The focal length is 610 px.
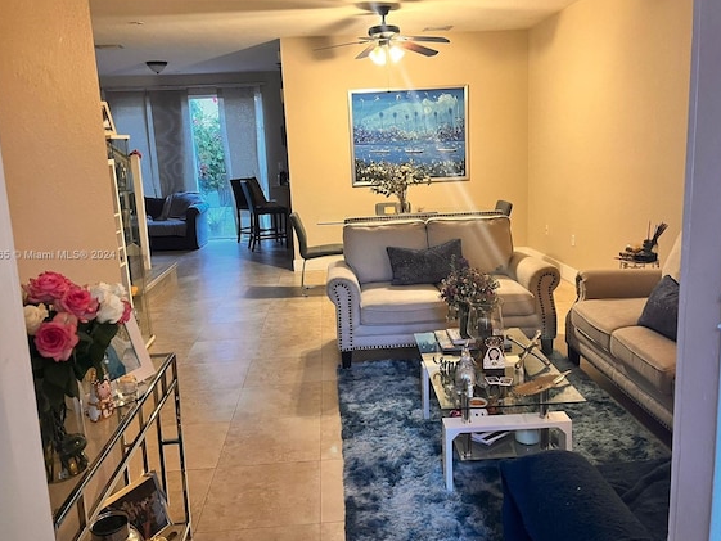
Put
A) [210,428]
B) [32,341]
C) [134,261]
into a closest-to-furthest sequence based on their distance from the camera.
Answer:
1. [32,341]
2. [210,428]
3. [134,261]

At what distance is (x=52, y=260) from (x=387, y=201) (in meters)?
5.30

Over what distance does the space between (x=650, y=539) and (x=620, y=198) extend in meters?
4.02

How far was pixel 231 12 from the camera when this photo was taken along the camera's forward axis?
520 cm

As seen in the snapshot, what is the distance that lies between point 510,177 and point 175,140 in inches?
216

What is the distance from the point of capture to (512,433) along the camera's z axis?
2.79 metres

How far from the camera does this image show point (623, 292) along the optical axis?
12.1 feet

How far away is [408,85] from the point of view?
22.6 ft

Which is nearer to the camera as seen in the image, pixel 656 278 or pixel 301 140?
pixel 656 278

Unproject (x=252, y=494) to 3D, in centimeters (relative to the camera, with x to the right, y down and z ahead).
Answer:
(-45, 92, 256)

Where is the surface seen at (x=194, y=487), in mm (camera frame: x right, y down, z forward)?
(-702, 919, 2617)

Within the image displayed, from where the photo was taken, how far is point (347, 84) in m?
6.79

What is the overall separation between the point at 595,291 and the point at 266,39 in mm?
4629

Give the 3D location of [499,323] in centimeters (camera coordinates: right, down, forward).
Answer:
(69, 26, 305)

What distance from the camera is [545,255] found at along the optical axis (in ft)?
22.2

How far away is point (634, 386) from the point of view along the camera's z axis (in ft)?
9.66

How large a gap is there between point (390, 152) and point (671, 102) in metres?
3.39

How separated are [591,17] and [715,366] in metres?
5.35

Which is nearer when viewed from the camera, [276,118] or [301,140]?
[301,140]

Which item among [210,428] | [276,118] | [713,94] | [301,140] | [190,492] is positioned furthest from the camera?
[276,118]

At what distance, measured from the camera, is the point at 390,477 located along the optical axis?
8.50ft

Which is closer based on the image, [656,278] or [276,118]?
[656,278]

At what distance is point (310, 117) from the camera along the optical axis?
22.3 feet
